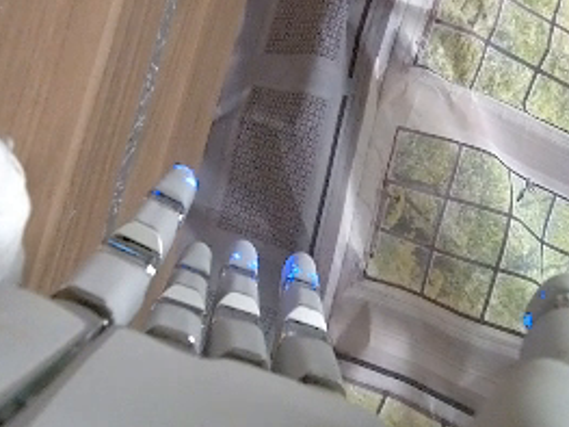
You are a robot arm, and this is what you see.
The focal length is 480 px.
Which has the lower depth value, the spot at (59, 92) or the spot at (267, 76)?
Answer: The spot at (59, 92).
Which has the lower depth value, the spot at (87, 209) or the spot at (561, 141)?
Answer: The spot at (87, 209).
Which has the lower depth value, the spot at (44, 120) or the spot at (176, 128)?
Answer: The spot at (44, 120).
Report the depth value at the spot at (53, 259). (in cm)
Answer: 24.7 centimeters.
